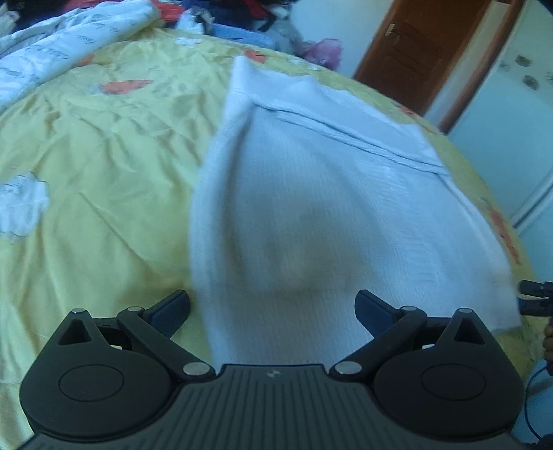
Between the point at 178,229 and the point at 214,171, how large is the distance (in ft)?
0.16

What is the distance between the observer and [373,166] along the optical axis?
323mm

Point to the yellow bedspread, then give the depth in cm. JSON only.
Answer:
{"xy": [104, 166], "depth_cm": 17.3}

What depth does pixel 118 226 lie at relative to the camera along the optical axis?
5.94 inches

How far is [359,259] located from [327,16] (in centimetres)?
236.7

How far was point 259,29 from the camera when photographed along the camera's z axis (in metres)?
1.39

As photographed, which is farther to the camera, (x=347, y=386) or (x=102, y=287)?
(x=102, y=287)

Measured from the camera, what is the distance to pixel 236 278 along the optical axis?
15.3 centimetres

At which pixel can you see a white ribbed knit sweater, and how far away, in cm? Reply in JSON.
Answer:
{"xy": [321, 208], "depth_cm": 22.2}

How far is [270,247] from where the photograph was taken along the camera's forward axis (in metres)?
0.18

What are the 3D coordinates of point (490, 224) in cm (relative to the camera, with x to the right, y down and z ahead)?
(49.0, -1.2, 42.4)

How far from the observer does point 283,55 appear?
61.2cm

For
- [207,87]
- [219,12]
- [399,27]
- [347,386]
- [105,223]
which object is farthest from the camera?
[399,27]

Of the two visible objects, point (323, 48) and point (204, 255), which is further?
point (323, 48)

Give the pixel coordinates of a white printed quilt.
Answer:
(59,59)

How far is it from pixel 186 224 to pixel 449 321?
0.540 ft

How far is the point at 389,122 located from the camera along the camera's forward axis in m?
0.49

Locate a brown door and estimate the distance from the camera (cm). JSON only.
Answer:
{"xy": [425, 52], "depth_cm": 167.9}

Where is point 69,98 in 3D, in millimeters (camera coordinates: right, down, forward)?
(-244, -158, 207)

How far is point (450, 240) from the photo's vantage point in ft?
0.95

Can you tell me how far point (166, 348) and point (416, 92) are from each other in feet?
9.34
